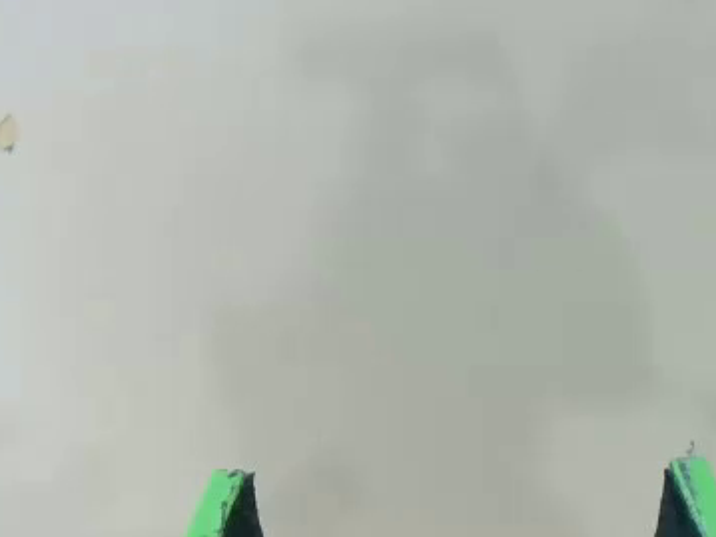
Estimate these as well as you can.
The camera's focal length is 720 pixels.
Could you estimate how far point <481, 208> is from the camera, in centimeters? 26.0
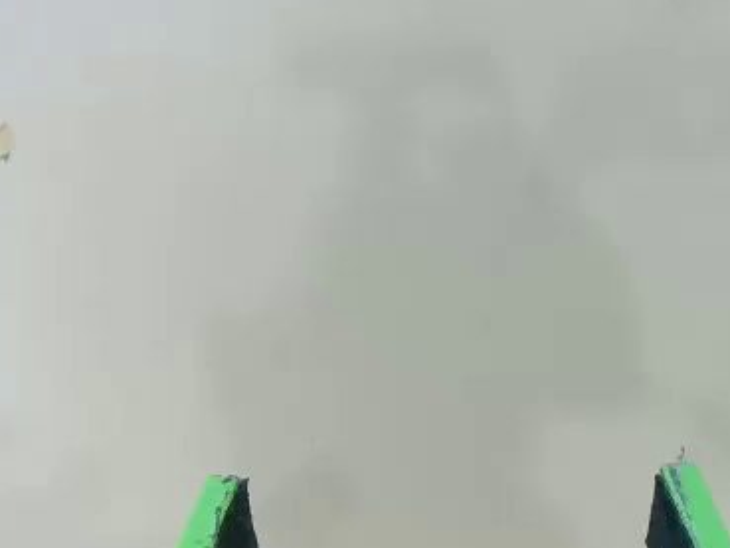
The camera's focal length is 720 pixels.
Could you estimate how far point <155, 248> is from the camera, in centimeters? 28.9
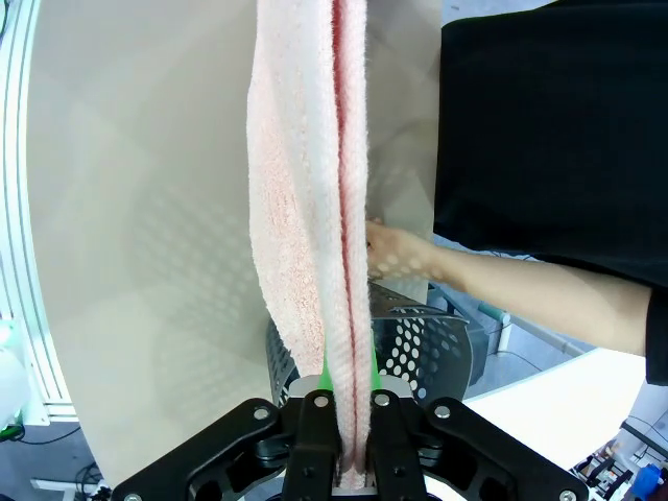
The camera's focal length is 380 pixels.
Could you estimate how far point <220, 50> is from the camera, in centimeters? 42.0
